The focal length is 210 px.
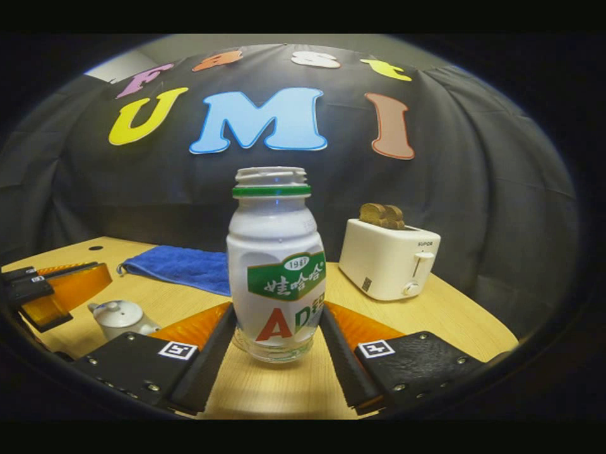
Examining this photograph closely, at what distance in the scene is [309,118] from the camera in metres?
0.476

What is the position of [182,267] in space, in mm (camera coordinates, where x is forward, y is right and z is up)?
(351, -235, -88)

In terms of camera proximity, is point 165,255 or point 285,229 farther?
point 165,255

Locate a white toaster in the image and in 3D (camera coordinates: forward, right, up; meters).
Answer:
[386,258], at (0.310, 0.134, -0.053)

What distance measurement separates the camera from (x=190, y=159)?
19.49 inches

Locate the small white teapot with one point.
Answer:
(121, 318)

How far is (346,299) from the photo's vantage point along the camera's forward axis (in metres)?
0.336

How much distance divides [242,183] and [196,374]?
10.1cm

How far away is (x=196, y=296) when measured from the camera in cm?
28.8

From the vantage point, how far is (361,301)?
0.330 meters

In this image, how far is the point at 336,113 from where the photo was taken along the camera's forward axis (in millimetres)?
473

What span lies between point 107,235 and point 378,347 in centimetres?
93.1

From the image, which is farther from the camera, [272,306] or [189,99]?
[189,99]

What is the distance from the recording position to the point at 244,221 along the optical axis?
97 mm

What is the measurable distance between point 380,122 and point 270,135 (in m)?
0.302

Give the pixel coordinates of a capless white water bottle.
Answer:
[276,265]

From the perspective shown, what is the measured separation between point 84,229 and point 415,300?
113.7 cm

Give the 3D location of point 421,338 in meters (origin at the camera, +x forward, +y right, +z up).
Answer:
(0.076, 0.063, -0.058)

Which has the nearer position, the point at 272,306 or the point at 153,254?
the point at 272,306

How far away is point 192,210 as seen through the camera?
0.529 meters
